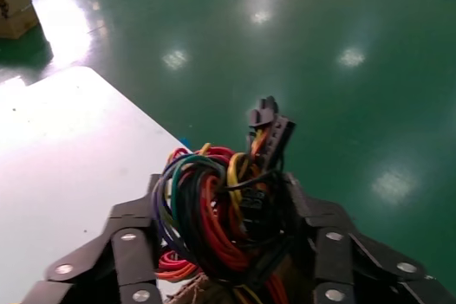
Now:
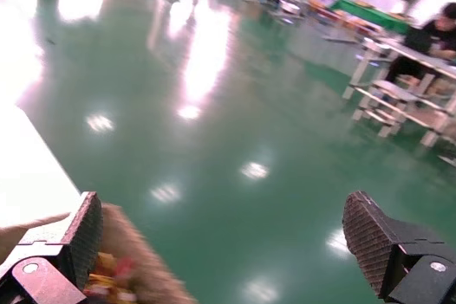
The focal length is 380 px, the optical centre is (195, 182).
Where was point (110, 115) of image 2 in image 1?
[184, 46]
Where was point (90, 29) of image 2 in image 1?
out of view
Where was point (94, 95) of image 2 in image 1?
[162, 29]
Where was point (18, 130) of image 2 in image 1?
[95, 94]
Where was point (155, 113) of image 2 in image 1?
[233, 25]
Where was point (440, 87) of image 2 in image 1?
out of view
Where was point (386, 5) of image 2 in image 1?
out of view
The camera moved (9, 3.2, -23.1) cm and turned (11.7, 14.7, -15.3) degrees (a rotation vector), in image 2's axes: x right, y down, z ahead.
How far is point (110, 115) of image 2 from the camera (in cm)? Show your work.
Same point in image 1: (184, 46)
Lens distortion: small
Corrected for the turn = (184, 46) rotated by (-11.7, -14.7, 15.3) degrees = (114, 115)
Disparity in x = 114 − 110 = 4 px, too small to triangulate
Depth by eye ≈ 251.3 cm
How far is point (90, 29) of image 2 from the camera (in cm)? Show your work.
Same point in image 1: out of view, so can't triangulate
Depth by eye ≈ 368.2 cm
